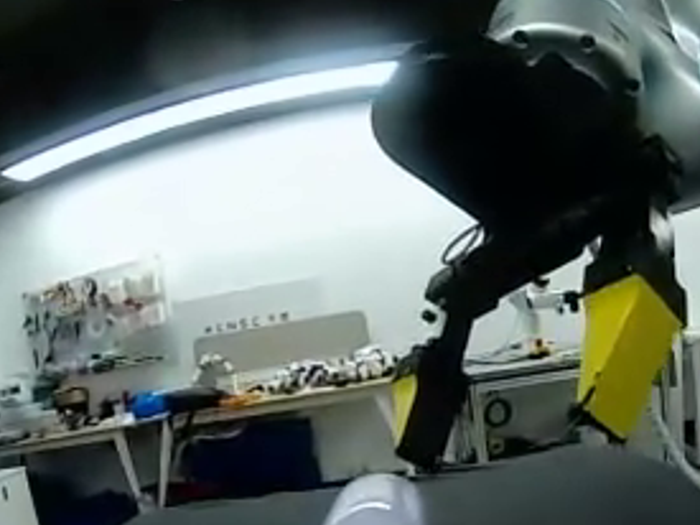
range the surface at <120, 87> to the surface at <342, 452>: 2.64 m
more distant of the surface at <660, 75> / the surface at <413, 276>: The surface at <413, 276>
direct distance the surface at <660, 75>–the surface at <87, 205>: 3.78 m
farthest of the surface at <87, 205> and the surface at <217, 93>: The surface at <87, 205>
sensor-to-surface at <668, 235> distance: 0.15 m
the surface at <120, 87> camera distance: 3.07 m
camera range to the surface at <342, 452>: 2.93 m
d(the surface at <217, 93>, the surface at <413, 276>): 1.56 m
